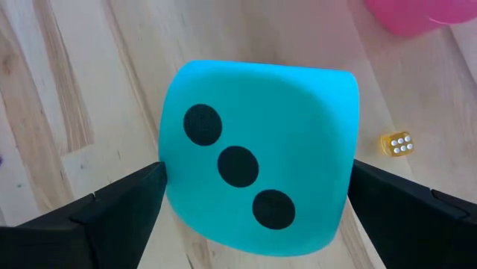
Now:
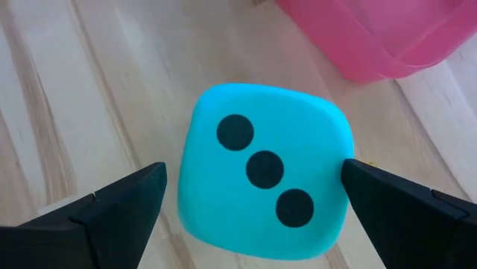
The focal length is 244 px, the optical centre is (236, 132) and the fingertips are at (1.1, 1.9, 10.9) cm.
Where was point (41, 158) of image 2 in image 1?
[61, 107]
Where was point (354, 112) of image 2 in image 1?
[392, 72]
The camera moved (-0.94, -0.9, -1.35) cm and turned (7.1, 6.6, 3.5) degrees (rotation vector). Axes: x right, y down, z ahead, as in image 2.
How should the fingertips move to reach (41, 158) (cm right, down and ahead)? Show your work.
In image 1: (61, 107)
Lens distortion: small
Without the rotation = (61, 107) rotated by (-7.1, -6.6, -3.5) degrees = (15, 149)
Parallax in x = 15 − 41 = -26 px
Pixels from centre = 15 − 236 = -221 px
Depth = (focal length × move right − pixels from centre × move ahead) / parallax = (244 × (-0.94) − (-221) × (-1.35)) / (-26) = (-229.36 − 298.35) / (-26) = -527.71 / (-26) = 20.3 cm
Right of the camera ≈ -16.5 cm
Down from the camera ≈ 2.2 cm
Offset = (right, down, depth) − fingertips = (-16.5, 2.2, 20.3) − (1.1, 1.9, 10.9) = (-17.6, 0.3, 9.4) cm
Is that point where the fingertips would close? no
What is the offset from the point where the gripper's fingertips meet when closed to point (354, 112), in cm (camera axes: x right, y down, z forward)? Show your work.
In image 1: (392, 72)
Lens distortion: small
Without the rotation = (392, 72) rotated by (-7.1, -6.6, -3.5) degrees = (349, 98)
Parallax in y = 98 − 112 = -14 px
Pixels from centre = 98 − 132 = -34 px
Depth = (focal length × move down − pixels from centre × move ahead) / parallax = (244 × (-0.9) − (-34) × (-1.35)) / (-14) = (-219.6 − 45.9) / (-14) = -265.5 / (-14) = 19.0 cm
Right of the camera = (x − centre x) × depth / focal length = (354 − 236) × 19.0 / 244 = 9.2 cm
Down from the camera = (y − centre y) × depth / focal length = (112 − 132) × 19.0 / 244 = -1.6 cm
Offset = (right, down, depth) − fingertips = (9.2, -1.6, 19.0) − (1.1, 1.9, 10.9) = (8.1, -3.5, 8.1) cm
Is that point where the fingertips would close? no
